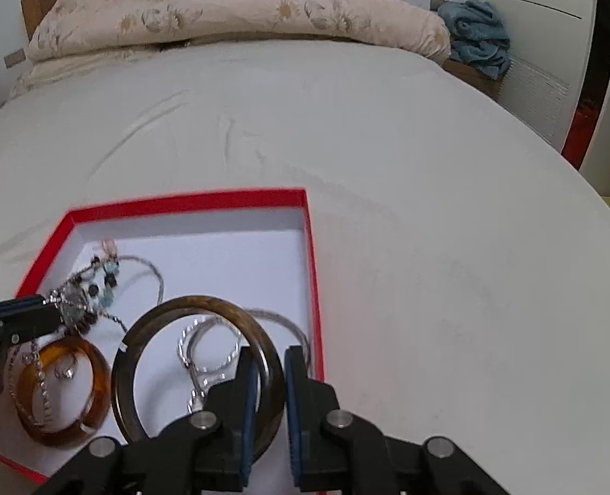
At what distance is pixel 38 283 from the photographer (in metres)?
0.18

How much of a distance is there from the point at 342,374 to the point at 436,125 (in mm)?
418

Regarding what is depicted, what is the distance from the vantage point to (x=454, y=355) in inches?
7.37

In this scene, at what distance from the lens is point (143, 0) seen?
0.88 meters

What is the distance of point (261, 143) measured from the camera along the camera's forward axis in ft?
1.25

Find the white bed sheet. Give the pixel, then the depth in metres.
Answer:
(437, 230), 0.273 metres

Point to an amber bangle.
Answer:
(60, 394)

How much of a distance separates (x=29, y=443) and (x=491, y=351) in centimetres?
30.1

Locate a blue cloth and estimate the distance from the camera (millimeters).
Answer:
(478,37), 1048 millimeters

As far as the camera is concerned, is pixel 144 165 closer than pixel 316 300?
No

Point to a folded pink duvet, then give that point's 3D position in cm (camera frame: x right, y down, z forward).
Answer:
[222, 16], at (-24.5, -76.1, 85.5)

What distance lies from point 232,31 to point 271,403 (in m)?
1.14

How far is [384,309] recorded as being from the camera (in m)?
0.21

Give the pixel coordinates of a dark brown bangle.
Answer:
[146,332]

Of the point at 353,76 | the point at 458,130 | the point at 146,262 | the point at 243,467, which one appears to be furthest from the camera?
the point at 353,76

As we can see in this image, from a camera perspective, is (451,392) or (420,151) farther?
(420,151)

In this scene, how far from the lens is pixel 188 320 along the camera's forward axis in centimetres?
19.8

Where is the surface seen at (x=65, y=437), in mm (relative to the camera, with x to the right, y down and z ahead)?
(-127, 102, 120)

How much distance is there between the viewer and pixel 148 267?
0.750 ft

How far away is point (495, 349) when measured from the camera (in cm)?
18.9

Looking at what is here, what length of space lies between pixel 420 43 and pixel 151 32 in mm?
904

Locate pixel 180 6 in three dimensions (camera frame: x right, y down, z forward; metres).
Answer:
(-0.387, -0.822, 0.829)
